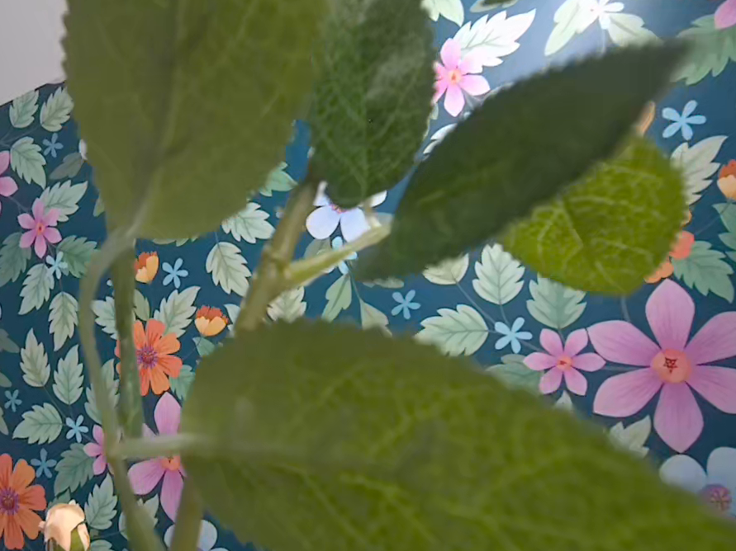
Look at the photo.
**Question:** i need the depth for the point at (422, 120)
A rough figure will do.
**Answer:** Approximately 9 centimeters

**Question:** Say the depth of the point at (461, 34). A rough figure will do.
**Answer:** Approximately 65 centimeters

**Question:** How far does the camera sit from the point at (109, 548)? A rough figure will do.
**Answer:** Approximately 61 centimeters

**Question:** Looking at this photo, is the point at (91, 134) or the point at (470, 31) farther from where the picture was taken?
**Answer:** The point at (470, 31)

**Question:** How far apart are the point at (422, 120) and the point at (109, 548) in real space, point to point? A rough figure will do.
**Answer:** Approximately 70 centimeters

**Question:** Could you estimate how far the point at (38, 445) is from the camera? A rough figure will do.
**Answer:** Approximately 62 centimeters

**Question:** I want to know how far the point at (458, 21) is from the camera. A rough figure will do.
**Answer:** Approximately 65 centimeters

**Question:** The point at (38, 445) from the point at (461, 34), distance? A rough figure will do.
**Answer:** Approximately 66 centimeters

